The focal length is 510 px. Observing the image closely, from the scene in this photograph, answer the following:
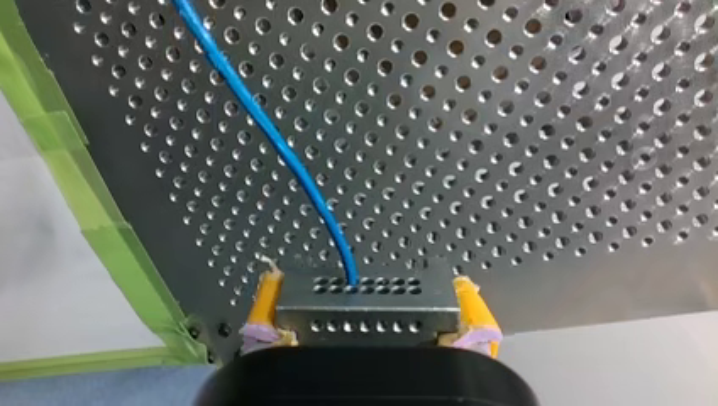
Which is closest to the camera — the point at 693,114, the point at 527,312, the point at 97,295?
the point at 693,114

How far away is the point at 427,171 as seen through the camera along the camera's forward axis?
323 mm

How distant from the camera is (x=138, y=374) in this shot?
1.905ft

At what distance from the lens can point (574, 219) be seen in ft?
1.062

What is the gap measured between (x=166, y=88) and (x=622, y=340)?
358 millimetres

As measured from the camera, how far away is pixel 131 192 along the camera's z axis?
36.5cm

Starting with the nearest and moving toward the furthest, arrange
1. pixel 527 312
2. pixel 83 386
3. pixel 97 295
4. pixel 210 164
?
pixel 210 164 < pixel 527 312 < pixel 97 295 < pixel 83 386

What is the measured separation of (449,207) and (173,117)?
187 millimetres

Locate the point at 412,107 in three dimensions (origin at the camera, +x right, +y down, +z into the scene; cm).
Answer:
(3.0, -6.5, 30.0)

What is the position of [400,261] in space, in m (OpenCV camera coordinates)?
(0.028, 0.031, 0.362)

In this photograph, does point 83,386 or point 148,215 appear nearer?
point 148,215

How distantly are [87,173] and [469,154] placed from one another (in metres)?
0.265

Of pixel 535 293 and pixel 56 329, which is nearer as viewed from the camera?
pixel 535 293

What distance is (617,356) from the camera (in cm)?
38.1

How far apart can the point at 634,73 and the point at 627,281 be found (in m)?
0.143

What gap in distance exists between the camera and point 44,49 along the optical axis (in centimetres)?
31.5

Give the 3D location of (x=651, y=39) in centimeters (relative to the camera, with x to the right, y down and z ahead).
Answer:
(14.8, -9.1, 26.2)

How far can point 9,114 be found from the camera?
0.346 metres

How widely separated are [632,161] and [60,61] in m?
0.352

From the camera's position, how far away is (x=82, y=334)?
0.469 m

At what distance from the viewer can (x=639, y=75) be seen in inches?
10.71

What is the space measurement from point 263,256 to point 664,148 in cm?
27.0

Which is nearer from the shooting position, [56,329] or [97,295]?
[97,295]
